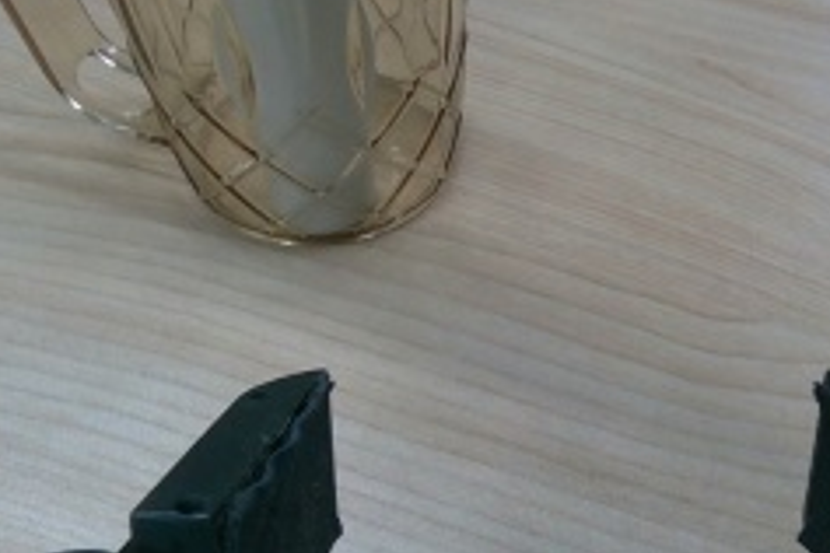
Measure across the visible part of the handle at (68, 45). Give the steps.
True span ≈ 1.5 cm
Opposite edges: (42, 66), (92, 28)
Span in pixels = √((92 - 42)² + (66 - 28)²) = 63 px
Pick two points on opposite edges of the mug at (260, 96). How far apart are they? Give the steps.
True span ≈ 9.7 cm
Opposite edges: (64, 96), (460, 96)
Span in pixels = 460 - 64 = 396 px
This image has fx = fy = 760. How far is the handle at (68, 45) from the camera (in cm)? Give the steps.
Depth = focal length · true span / span in pixels = 760 · 1.5 / 63 = 18.1 cm
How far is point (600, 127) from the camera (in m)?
0.212
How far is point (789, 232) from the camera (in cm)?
19.3
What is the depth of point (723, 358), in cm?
17.0
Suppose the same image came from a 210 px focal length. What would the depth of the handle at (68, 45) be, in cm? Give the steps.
Depth = focal length · true span / span in pixels = 210 · 1.5 / 63 = 5.0 cm
